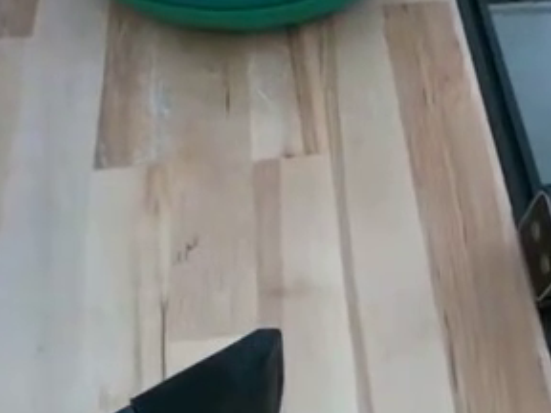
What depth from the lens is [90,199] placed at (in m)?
0.359

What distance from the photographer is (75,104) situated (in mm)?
397

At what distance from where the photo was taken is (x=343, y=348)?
0.295 metres

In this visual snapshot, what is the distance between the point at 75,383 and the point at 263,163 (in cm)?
14.8

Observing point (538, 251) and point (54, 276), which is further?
point (54, 276)

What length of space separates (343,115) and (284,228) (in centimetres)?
8.3

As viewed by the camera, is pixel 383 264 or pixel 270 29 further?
pixel 270 29

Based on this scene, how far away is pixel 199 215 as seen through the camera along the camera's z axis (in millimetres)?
346

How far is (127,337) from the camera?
0.313 m

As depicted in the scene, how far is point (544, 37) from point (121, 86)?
139.3cm

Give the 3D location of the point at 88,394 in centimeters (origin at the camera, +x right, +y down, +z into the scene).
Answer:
(-8.5, 8.8, 30.0)

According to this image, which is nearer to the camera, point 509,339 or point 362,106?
point 509,339

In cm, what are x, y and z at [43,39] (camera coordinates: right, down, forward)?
(-14.3, -10.4, 42.9)

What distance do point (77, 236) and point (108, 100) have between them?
9.2cm

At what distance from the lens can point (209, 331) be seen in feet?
1.015

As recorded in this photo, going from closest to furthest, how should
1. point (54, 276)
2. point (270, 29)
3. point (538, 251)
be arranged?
point (538, 251) < point (54, 276) < point (270, 29)

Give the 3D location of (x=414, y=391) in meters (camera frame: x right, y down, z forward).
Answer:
(0.065, 0.086, 0.279)

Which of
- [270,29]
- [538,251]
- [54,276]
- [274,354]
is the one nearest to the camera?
[274,354]

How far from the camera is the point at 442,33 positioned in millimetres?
400

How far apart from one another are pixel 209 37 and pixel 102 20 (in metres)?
0.072

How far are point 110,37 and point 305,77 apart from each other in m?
0.129

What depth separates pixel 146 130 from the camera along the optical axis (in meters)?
0.381

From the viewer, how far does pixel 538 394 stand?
26.9 cm
